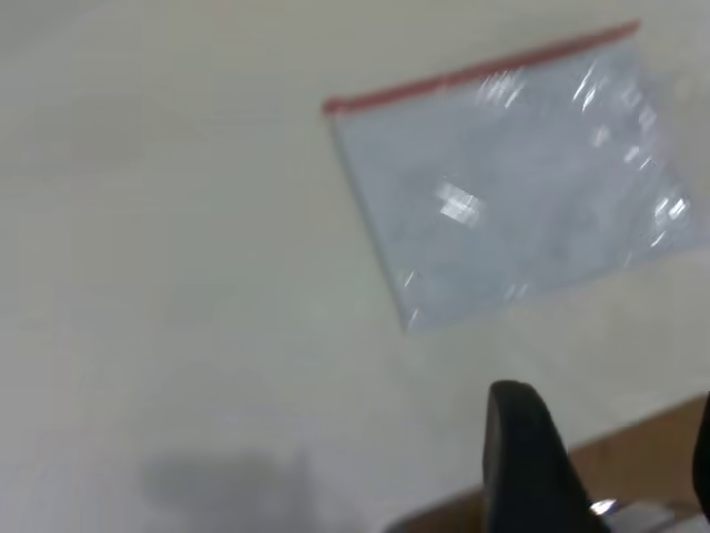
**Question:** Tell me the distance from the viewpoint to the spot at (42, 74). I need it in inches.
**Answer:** 24.0 inches

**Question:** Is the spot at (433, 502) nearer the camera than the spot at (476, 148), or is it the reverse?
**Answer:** The spot at (433, 502)

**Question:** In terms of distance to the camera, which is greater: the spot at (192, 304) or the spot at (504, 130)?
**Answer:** The spot at (504, 130)

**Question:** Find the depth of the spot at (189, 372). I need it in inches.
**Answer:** 22.4 inches

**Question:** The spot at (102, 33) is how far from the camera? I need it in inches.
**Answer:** 24.7 inches

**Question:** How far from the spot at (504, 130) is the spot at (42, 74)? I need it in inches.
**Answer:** 16.9 inches

